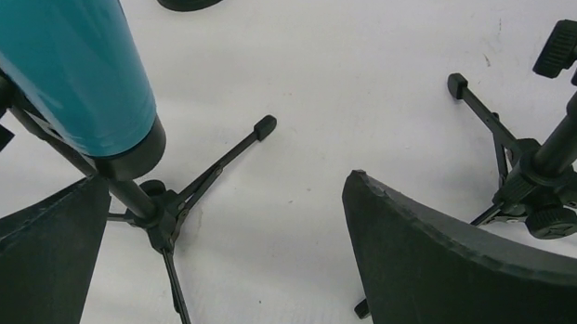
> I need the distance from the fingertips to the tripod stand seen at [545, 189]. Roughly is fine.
Roughly 7 inches.
